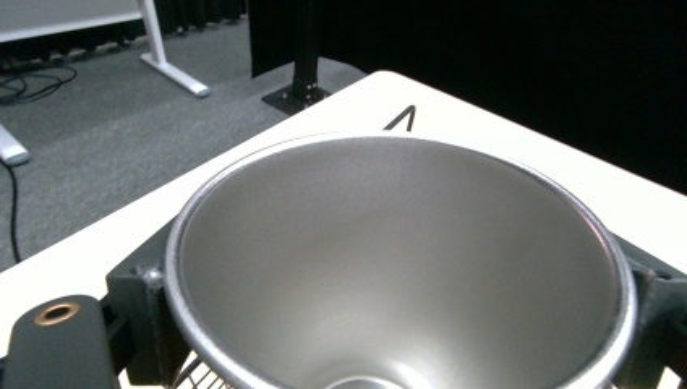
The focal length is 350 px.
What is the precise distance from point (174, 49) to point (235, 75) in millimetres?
457

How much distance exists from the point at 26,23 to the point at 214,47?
0.86 metres

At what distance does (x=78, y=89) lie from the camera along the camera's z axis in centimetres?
157.8

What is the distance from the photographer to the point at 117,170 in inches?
48.90

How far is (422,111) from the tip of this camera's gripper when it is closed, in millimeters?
379

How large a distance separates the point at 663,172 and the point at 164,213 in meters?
0.82

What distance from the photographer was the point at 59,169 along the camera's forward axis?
1211mm

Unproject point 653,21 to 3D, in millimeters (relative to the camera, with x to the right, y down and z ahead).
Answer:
(527, -294, 596)

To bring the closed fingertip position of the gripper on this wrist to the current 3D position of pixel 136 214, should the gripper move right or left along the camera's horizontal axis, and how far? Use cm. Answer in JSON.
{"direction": "left", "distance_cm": 17.8}

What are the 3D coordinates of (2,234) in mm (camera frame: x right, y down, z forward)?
(-976, 113, 1000)

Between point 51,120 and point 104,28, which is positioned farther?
point 104,28

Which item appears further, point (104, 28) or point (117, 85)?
point (104, 28)

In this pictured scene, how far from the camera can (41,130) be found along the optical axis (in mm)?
1348

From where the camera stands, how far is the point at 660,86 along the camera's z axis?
0.61 metres

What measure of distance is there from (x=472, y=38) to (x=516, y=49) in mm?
117

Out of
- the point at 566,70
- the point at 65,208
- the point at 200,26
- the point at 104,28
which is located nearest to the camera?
the point at 566,70

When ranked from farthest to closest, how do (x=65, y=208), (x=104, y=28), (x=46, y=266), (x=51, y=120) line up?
(x=104, y=28) → (x=51, y=120) → (x=65, y=208) → (x=46, y=266)

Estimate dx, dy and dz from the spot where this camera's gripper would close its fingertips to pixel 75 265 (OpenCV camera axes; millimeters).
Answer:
(-199, 42, 133)

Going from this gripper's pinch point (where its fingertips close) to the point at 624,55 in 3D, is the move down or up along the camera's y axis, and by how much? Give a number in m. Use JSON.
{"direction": "up", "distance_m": 0.258}

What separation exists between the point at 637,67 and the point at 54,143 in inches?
68.87

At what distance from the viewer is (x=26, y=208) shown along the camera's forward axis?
1.07 meters

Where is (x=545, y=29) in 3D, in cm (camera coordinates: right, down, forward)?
(40.9, -33.5, 70.9)

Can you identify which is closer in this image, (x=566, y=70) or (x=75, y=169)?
(x=566, y=70)

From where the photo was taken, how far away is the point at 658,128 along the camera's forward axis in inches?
24.80

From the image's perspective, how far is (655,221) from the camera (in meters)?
0.36

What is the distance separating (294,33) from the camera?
147.3 centimetres

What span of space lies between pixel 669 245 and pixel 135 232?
1.582 ft
